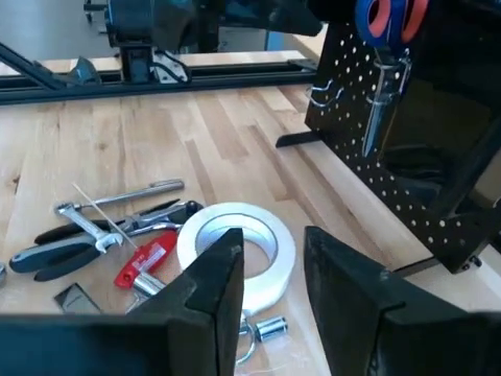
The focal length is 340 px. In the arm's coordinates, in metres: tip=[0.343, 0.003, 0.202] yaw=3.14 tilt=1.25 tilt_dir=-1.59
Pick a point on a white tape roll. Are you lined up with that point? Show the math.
White tape roll: pixel (280, 249)
Going straight down, the gripper lands: below the picture
Error right in the picture ≈ 0.034 m
Error up in the picture ≈ 0.139 m
Picture right, in the arm's axes = (cos(yaw), sin(yaw)) = (cos(3.14), sin(3.14)) = (-1.000, 0.002)
Picture up, in the arm's axes = (-sin(yaw), cos(yaw)) = (-0.002, -1.000)
Move = error right × picture right + error up × picture up = 0.034 × (-1.000, 0.002) + 0.139 × (-0.002, -1.000) = (-0.034, -0.139) m
New position = tip + move = (0.343, 0.003) + (-0.034, -0.139) = (0.309, -0.136) m
Length of the move = √((-0.034)² + (-0.139)²) = 0.143 m
Lined up (within 0.02 m)? 0.143 ≥ 0.02, so no
